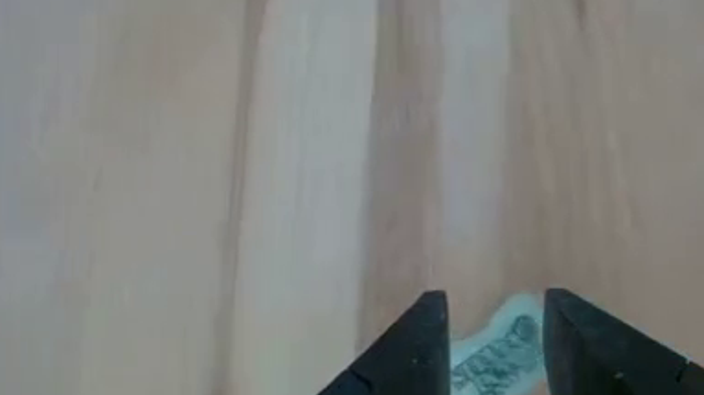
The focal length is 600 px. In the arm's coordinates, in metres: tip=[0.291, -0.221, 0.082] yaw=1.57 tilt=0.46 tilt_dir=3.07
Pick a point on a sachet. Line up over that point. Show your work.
Sachet: at (500, 353)
Going straight down, the gripper lands at: (461, 293)
Offset right in the image ≈ 0.012 m
Offset up in the image ≈ -0.019 m
Image right, in the arm's axes = (cos(yaw), sin(yaw)) = (cos(1.57), sin(1.57)) = (0.001, 1.000)
Image up, in the arm's axes = (-sin(yaw), cos(yaw)) = (-1.000, 0.001)
Move = offset right × image right + offset up × image up = 0.012 × (0.001, 1.000) + (-0.019) × (-1.000, 0.001) = (0.019, 0.012) m
New position = tip + move = (0.291, -0.221) + (0.019, 0.012) = (0.310, -0.209) m
Length of the move = √(0.019² + 0.012²) = 0.022 m
Already lined up (within 0.02 m)? 0.022 ≥ 0.02, so no
